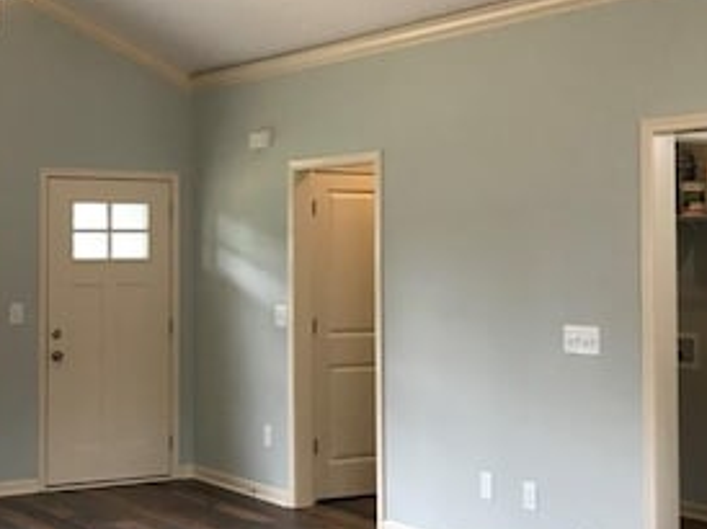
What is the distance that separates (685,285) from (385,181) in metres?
1.76

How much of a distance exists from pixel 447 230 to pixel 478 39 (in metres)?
0.93

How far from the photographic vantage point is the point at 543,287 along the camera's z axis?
18.8 feet

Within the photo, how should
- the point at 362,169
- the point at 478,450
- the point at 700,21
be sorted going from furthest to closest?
the point at 362,169, the point at 478,450, the point at 700,21

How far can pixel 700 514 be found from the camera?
6971 mm

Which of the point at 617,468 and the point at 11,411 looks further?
the point at 11,411

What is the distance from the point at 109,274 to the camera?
7.71 m

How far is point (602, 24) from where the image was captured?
18.0 feet

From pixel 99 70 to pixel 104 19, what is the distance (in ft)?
1.08

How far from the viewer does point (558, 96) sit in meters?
5.67

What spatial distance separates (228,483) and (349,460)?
2.57 ft

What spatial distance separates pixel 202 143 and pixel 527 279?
2907mm

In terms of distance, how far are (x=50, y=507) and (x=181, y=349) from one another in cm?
146

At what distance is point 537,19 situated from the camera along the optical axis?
575 centimetres

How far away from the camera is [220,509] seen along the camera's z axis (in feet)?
23.2

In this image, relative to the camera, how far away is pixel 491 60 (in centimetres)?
598

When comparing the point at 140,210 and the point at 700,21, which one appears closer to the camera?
the point at 700,21

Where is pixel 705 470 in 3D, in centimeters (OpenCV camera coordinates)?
(183, 108, 696)

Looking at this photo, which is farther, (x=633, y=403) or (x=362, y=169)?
(x=362, y=169)

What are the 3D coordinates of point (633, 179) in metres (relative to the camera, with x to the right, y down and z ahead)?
(1.14, -0.35, 5.34)

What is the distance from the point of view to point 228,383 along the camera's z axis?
7765 millimetres

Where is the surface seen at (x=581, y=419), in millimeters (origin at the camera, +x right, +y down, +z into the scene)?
(959, 657, 5550)

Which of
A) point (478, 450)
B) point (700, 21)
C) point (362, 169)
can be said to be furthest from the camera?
point (362, 169)
